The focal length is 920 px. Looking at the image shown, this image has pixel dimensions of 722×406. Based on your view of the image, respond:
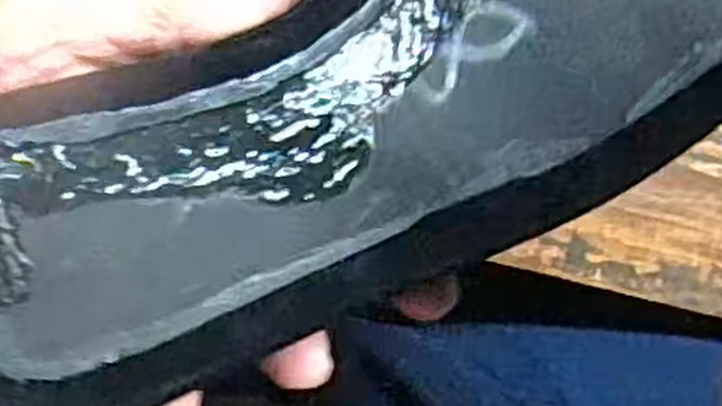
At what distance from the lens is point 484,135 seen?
0.781 ft

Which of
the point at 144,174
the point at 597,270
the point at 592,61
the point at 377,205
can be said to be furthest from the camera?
the point at 597,270

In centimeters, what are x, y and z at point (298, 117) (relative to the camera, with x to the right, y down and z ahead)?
(-1.5, -2.0, 21.9)

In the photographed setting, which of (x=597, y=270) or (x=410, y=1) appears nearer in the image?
(x=410, y=1)

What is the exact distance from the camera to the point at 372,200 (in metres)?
0.226

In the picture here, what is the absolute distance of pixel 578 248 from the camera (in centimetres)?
42.8

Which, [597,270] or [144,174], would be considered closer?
[144,174]

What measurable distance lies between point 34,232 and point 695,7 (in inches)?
7.18

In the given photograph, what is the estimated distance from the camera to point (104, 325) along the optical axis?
0.202m

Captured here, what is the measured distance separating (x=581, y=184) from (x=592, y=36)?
39mm

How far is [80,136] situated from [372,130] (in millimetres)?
70

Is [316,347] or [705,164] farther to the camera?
[705,164]

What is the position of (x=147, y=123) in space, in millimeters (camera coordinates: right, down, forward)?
(-49, -18, 206)

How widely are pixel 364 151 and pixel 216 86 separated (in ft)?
0.128

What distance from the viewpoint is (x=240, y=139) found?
0.701 feet

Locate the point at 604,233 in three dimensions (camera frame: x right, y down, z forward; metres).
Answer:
(0.104, 0.012, 0.431)

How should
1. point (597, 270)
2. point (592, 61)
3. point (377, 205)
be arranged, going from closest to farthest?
point (377, 205) < point (592, 61) < point (597, 270)

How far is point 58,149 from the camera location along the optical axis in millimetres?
199

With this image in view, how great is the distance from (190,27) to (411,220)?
0.235 ft

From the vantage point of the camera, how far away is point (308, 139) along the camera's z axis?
220mm

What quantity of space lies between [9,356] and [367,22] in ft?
0.375

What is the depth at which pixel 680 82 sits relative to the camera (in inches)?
10.14

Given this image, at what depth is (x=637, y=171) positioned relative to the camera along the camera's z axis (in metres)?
0.260
